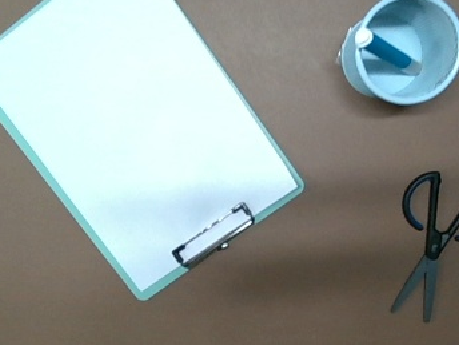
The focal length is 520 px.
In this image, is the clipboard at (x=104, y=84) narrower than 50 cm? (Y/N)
Y
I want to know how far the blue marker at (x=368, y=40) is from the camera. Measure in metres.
0.403 m
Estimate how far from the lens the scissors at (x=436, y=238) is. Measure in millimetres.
544 mm
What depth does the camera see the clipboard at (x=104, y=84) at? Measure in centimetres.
52.9 cm
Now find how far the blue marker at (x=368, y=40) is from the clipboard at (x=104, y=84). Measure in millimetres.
275 mm
